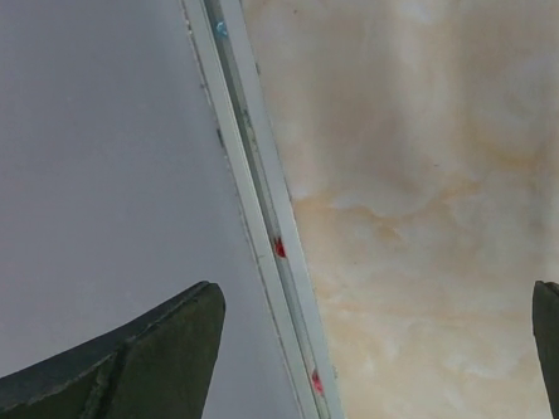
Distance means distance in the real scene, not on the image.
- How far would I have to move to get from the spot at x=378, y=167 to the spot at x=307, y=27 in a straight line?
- 4.7 centimeters
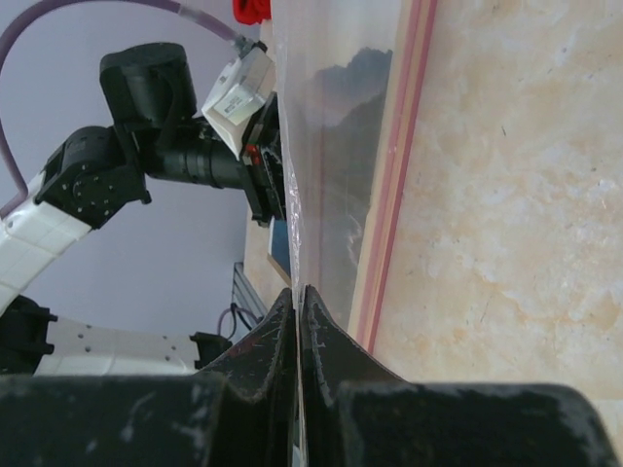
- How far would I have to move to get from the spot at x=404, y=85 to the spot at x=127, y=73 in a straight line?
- 22.4 centimeters
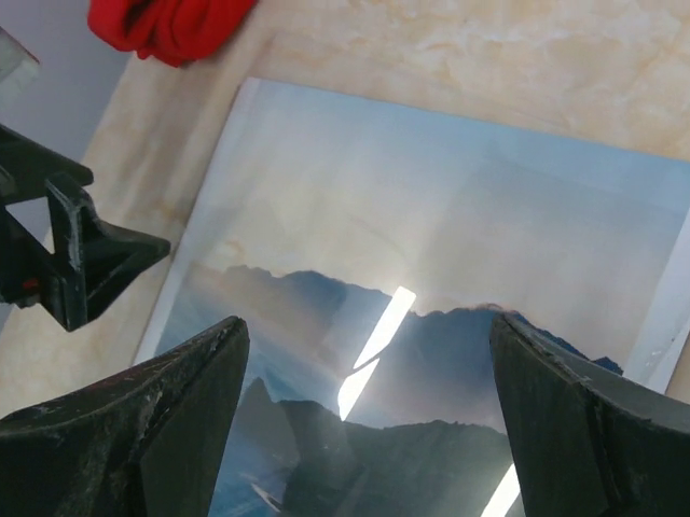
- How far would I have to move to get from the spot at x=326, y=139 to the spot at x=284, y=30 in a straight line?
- 9.9 centimeters
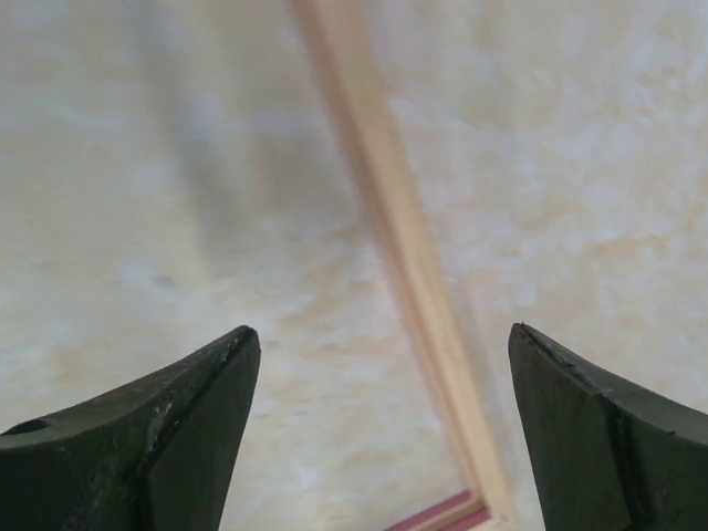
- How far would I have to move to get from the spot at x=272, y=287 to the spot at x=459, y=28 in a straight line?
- 14.0 centimeters
